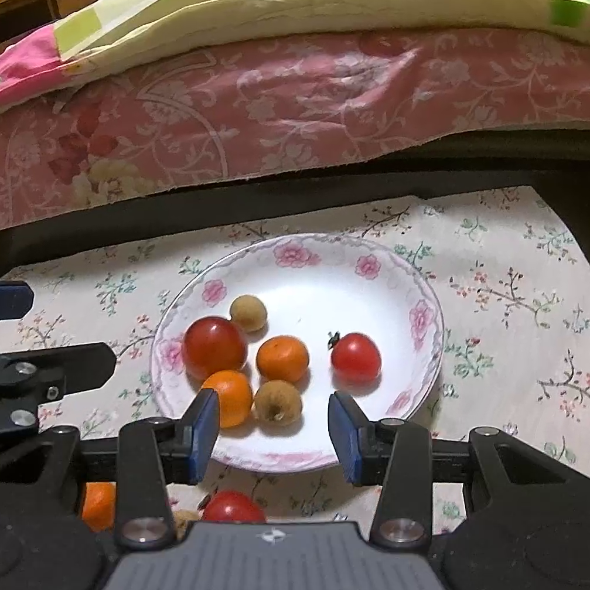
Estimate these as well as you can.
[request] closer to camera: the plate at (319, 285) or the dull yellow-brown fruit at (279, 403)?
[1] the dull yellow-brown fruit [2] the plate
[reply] [1]
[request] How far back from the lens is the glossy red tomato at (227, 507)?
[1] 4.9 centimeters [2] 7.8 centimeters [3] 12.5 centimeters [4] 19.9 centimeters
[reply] [4]
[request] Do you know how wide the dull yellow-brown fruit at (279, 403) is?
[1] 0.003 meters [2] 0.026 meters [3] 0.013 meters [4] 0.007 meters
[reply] [2]
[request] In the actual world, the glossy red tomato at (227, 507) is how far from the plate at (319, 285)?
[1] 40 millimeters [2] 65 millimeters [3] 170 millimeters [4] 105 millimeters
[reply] [3]
